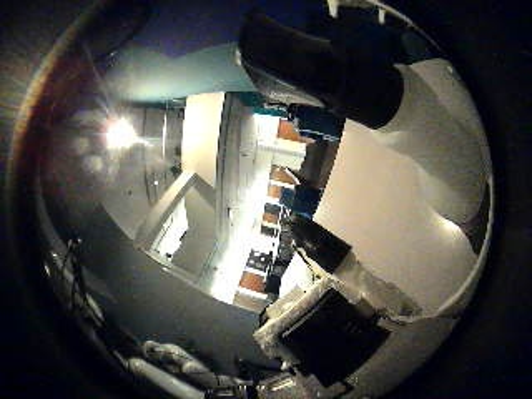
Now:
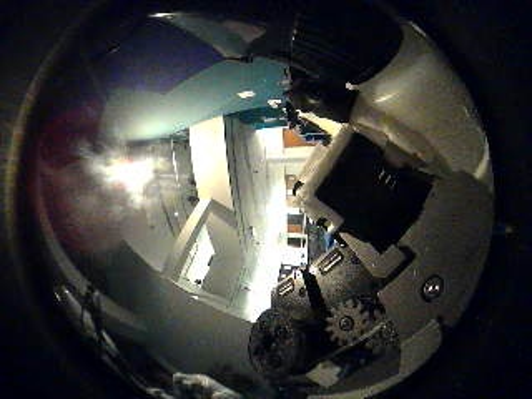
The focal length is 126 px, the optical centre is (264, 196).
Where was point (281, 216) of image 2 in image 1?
[260, 204]
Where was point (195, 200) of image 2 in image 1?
[178, 171]
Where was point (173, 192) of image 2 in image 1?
[157, 159]
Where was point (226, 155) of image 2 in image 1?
[219, 132]
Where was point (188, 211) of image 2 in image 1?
[169, 182]
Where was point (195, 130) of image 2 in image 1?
[193, 101]
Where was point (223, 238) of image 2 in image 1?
[199, 215]
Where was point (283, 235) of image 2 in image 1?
[258, 222]
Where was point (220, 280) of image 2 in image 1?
[190, 256]
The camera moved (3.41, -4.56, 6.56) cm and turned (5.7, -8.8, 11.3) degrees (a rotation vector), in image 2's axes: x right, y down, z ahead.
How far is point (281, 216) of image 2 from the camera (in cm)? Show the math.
Match in image 1: (260, 204)
Lens distortion: small
Corrected for the turn = (260, 204) rotated by (-5.7, 8.8, -11.3) degrees = (282, 215)
Disparity in x = 282 - 281 = 1 px, too small to triangulate
Estimated depth ≈ 646.1 cm
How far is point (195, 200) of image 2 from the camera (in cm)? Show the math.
Match in image 1: (178, 171)
Lens distortion: too large to triangulate
Estimated depth ≈ 463.3 cm
